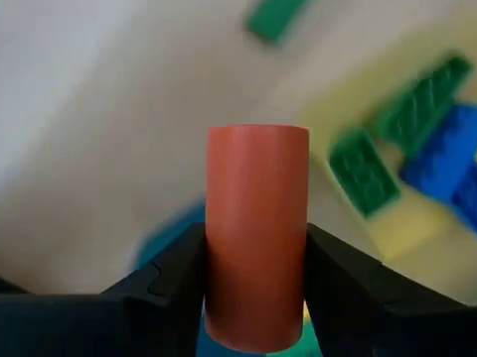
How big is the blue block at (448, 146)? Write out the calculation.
Actual size ~ 6.3 cm
Endpoints: (421, 192), (473, 104)
Size in the image = sqrt((473 - 421)**2 + (192 - 104)**2) = 102 px
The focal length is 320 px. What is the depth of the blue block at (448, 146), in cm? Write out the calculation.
Depth = focal length * actual size / size in the image = 320 * 6.3 / 102 = 19.8 cm
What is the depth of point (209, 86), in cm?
21.0
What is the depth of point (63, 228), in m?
0.240
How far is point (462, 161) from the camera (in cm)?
20.9
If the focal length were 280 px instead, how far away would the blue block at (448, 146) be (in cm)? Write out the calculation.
Depth = focal length * actual size / size in the image = 280 * 6.3 / 102 = 17.3 cm
